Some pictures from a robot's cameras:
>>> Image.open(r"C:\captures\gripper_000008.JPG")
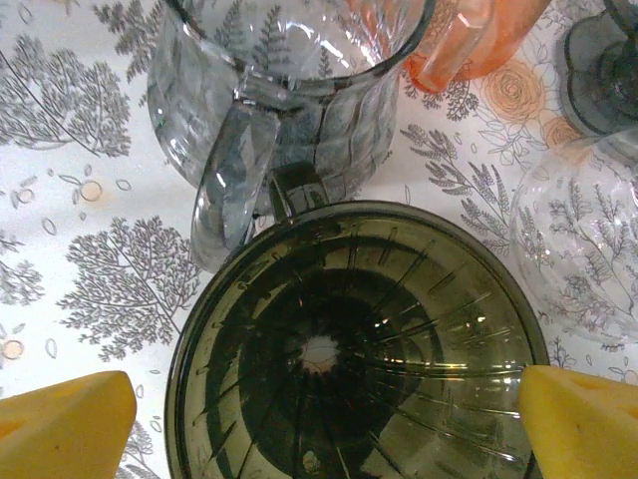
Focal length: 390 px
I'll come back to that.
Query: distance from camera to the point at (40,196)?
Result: ~167 millimetres
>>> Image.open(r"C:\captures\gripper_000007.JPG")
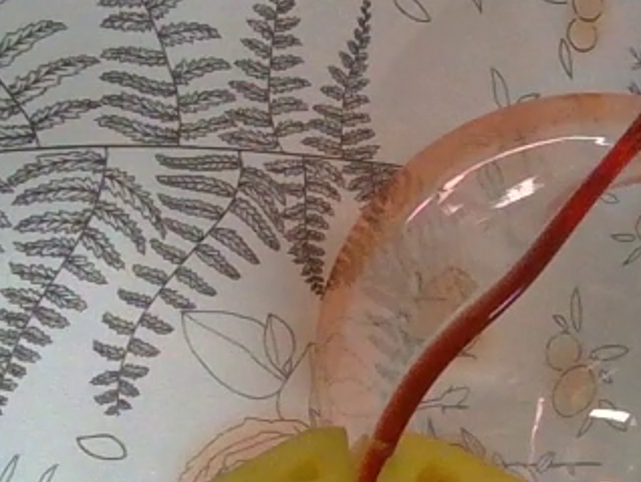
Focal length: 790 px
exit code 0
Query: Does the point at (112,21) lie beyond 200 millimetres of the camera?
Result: No
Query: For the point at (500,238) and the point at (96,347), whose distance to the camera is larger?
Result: The point at (500,238)
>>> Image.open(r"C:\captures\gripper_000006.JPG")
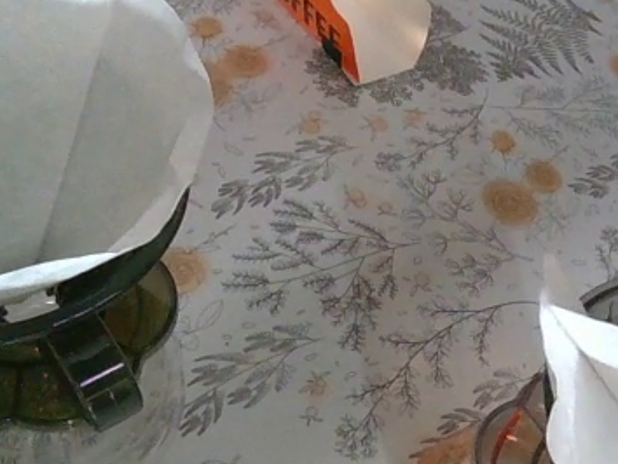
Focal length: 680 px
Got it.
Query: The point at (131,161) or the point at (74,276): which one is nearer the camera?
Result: The point at (74,276)
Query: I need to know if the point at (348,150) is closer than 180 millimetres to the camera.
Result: No
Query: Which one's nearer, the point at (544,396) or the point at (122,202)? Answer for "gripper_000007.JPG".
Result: The point at (122,202)
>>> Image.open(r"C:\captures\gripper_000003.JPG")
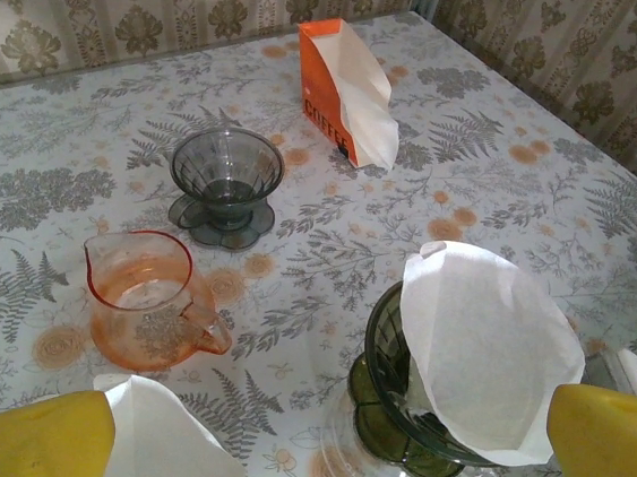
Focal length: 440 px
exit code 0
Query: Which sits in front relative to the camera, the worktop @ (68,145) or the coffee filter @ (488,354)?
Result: The coffee filter
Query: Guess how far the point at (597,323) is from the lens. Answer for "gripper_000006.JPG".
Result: ~147 millimetres
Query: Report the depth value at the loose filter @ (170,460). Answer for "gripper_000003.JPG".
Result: ~189 millimetres
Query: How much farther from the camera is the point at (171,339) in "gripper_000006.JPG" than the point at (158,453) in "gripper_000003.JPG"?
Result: 166 millimetres
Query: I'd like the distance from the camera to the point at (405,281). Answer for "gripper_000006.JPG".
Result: ~401 millimetres
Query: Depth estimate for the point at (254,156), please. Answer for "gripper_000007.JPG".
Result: ~154 millimetres
